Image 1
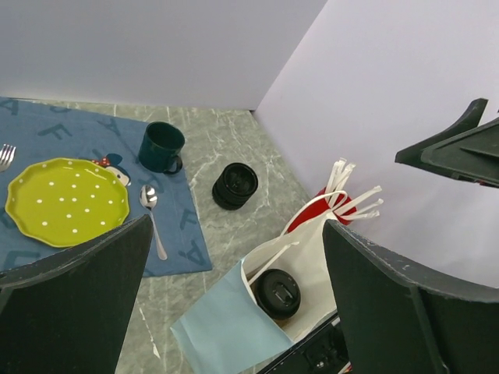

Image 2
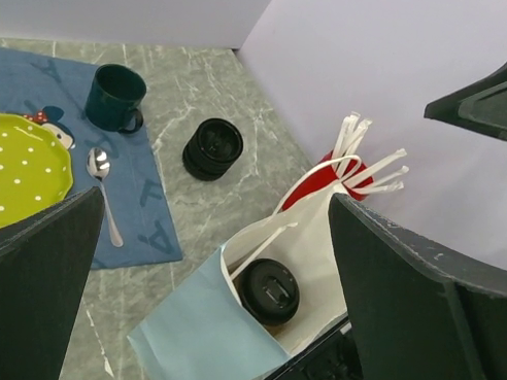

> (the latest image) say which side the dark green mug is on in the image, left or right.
Left
